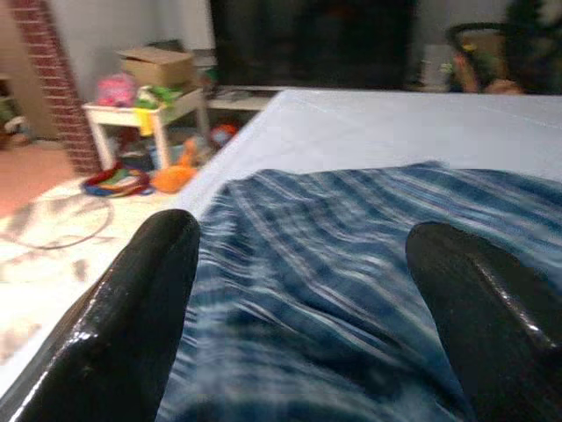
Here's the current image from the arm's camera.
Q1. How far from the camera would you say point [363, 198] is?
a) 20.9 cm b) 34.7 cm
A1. b

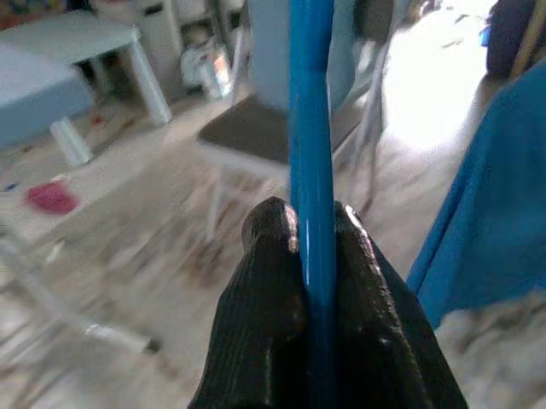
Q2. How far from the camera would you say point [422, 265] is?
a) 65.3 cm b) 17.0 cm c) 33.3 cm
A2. a

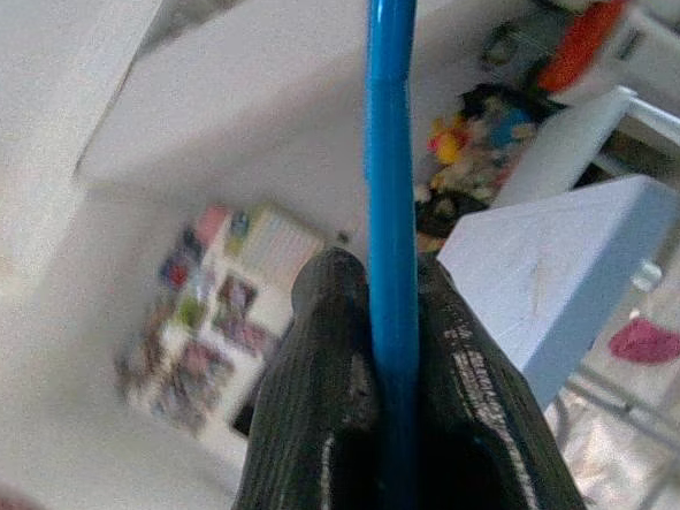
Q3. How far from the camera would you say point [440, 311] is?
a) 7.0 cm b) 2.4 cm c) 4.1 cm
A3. a

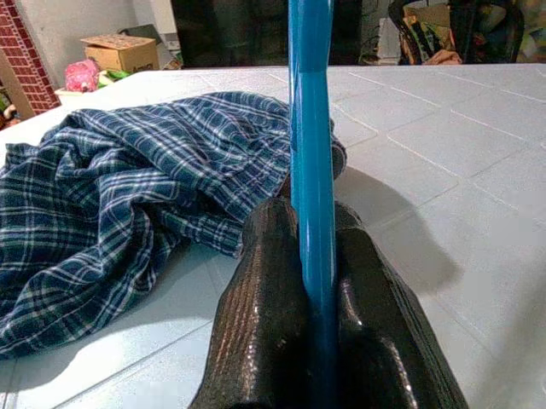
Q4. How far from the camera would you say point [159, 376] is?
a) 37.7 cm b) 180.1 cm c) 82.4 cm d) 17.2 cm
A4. d

